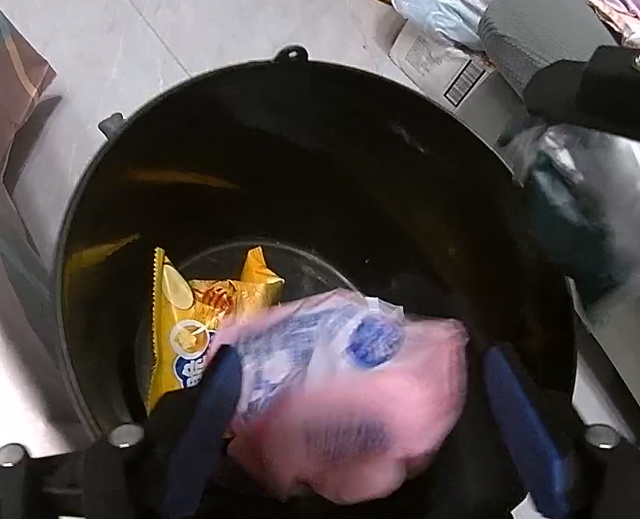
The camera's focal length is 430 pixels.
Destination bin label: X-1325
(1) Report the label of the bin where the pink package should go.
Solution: The pink package should go in the bin labelled X-1325.
(2) What's the z-distance of the spot at (221, 3) from the camera? Answer in millimeters.
Solution: In camera coordinates, the spot at (221, 3) has a depth of 807 mm.
(3) how far the spot at (528, 344) from the black round trash bin at (309, 128)
Answer in millimeters.
Solution: The 3D distance between the spot at (528, 344) and the black round trash bin at (309, 128) comes to 161 mm.
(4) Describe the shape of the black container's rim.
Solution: The black container's rim is round.
(5) Please tell me the depth of the black round trash bin at (309, 128) as seen from the camera. Answer in millimeters.
Solution: The black round trash bin at (309, 128) appears at a camera distance of 220 mm.
(6) Between the yellow snack packet at (190, 311) and the spot at (131, 437), how far is it? Answer in millimeters.
Solution: The spot at (131, 437) and the yellow snack packet at (190, 311) are 166 mm apart.
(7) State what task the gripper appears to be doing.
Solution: Moving a pink package into or out of a bin
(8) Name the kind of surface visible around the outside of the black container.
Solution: A light grey tiled floor
